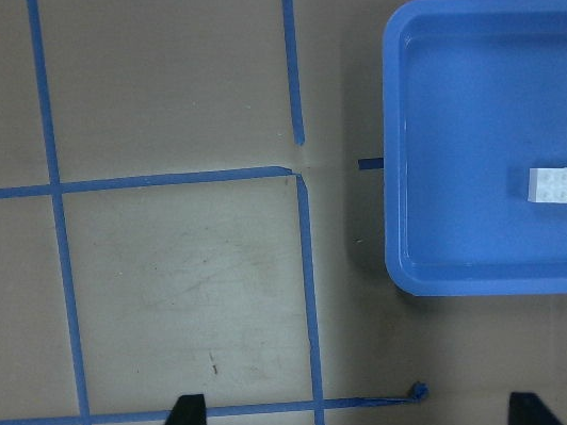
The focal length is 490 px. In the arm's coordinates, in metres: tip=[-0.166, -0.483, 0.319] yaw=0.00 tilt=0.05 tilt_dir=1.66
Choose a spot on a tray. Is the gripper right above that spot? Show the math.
Tray: pixel (502, 86)
Where the gripper would land: (338, 257)
Offset right in the image ≈ 0.156 m
Offset up in the image ≈ 0.161 m
Image right, in the arm's axes = (cos(yaw), sin(yaw)) = (cos(0.00), sin(0.00)) = (1.000, 0.000)
Image up, in the arm's axes = (-sin(yaw), cos(yaw)) = (0.000, 1.000)
Move = offset right × image right + offset up × image up = 0.156 × (1.000, 0.000) + 0.161 × (0.000, 1.000) = (0.156, 0.161) m
Target = tip + move = (-0.166, -0.483) + (0.156, 0.161) = (-0.010, -0.322) m
Distance to move = √(0.156² + 0.161²) = 0.224 m
Lined up (within 0.02 m)? 0.224 ≥ 0.02, so no
